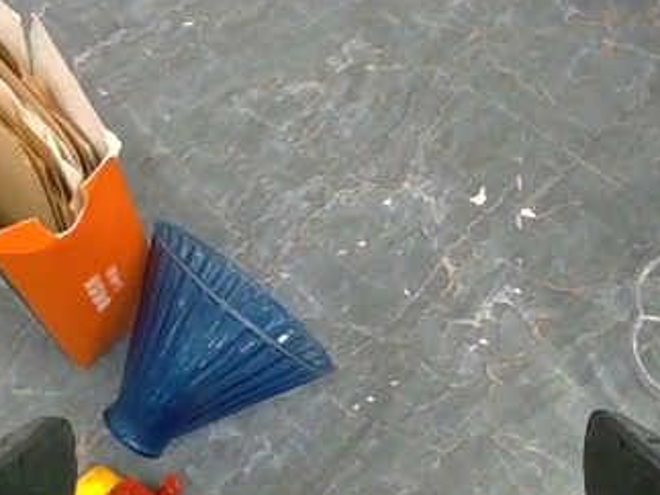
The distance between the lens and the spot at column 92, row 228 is 12 in.
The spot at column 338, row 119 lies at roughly 18 in from the camera.
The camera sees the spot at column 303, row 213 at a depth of 17 in.
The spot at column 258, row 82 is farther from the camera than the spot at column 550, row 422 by 3 in.
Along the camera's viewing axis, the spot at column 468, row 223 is 17 in out.
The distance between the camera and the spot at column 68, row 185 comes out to 12 in.
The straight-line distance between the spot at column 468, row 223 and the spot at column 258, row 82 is 5 in.
